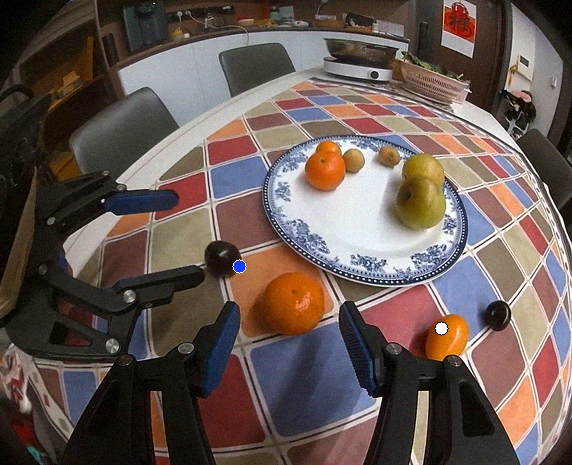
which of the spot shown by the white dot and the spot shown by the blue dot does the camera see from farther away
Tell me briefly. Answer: That would be the spot shown by the blue dot.
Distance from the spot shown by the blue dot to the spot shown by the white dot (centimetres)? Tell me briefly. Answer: My estimate is 15.4 cm.
